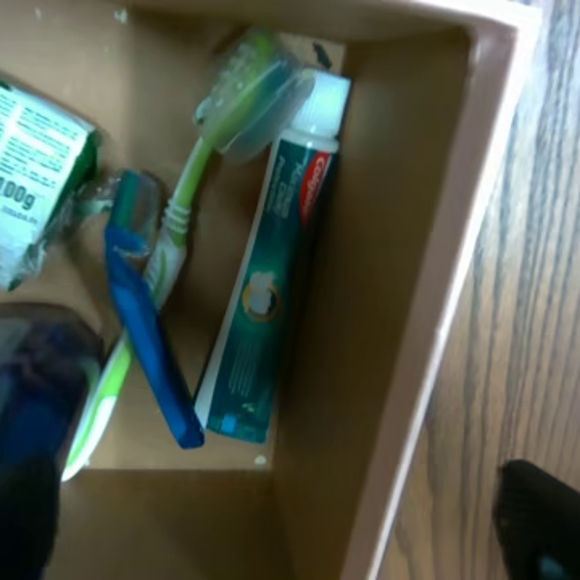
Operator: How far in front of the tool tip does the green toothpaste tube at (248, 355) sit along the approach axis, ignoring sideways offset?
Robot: 9.3 centimetres
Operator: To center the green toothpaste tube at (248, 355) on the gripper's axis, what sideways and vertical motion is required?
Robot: Left by 1.1 centimetres; down by 3.5 centimetres
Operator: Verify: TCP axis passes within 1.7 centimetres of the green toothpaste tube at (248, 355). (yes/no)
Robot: No
